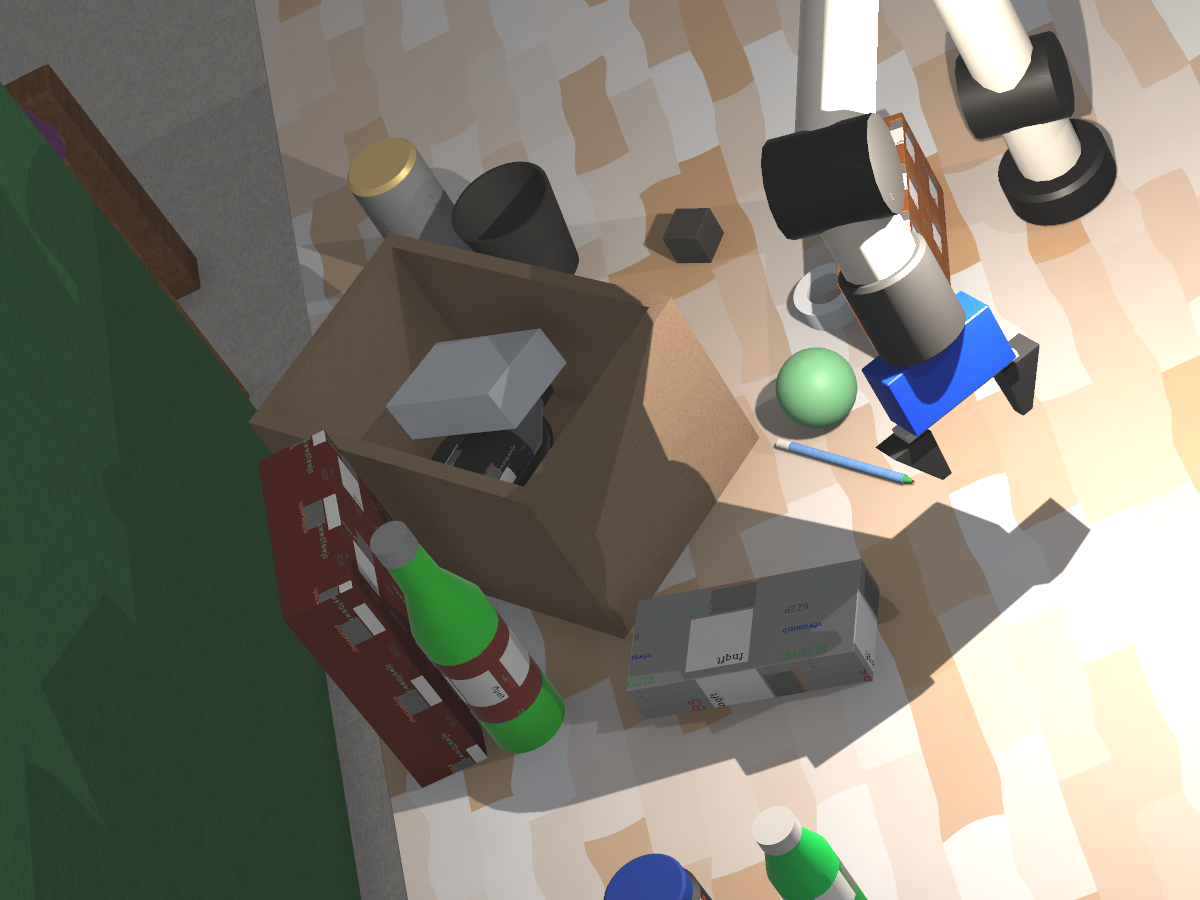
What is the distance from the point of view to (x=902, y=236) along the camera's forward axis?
2.201 meters

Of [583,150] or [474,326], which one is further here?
[583,150]

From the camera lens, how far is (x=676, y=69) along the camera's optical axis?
2.975 metres

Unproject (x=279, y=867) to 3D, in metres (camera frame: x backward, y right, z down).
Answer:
(-3.344, -0.315, 0.411)

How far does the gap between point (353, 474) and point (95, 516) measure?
0.796 m

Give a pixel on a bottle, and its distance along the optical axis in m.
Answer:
(801, 860), 2.213 m

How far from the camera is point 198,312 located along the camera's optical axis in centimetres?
429.0

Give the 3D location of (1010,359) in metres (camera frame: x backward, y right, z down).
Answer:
(-2.272, 0.274, -0.060)

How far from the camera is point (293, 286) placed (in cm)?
424.0

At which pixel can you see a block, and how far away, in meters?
(693, 235), 2.777 meters

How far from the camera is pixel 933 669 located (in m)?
2.424

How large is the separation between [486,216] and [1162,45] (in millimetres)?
579

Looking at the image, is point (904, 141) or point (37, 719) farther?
point (37, 719)

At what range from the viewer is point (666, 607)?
2.519m

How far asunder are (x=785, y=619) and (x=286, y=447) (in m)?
0.440

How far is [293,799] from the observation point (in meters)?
3.478

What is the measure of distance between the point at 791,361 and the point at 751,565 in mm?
161

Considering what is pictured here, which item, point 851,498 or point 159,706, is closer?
point 851,498

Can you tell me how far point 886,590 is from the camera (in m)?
2.490
